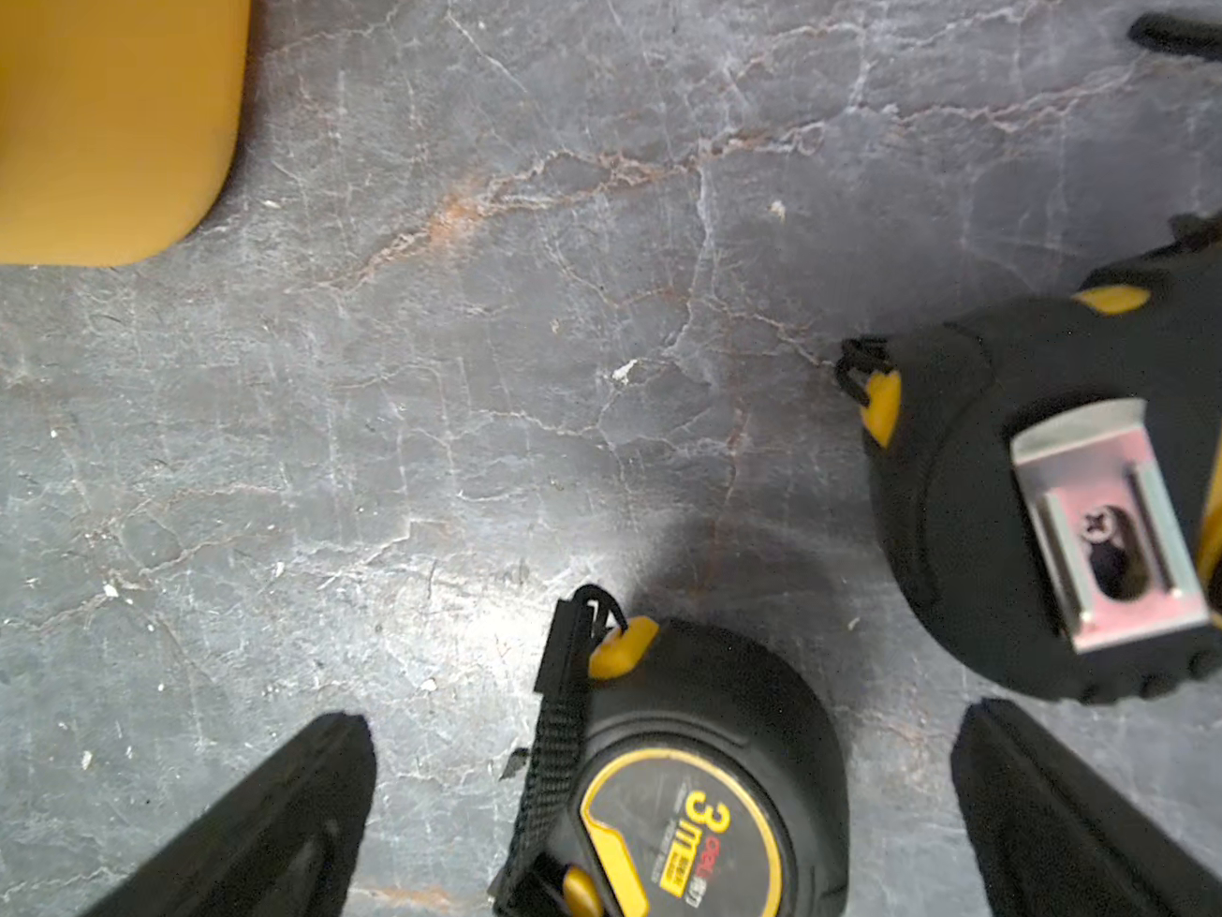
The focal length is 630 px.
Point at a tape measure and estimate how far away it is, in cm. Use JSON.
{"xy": [691, 862], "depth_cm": 11.3}
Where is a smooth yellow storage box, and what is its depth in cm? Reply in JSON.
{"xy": [67, 155], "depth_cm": 12.7}
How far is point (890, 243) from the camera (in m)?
0.131
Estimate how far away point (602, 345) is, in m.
0.148
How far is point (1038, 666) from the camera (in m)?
0.100
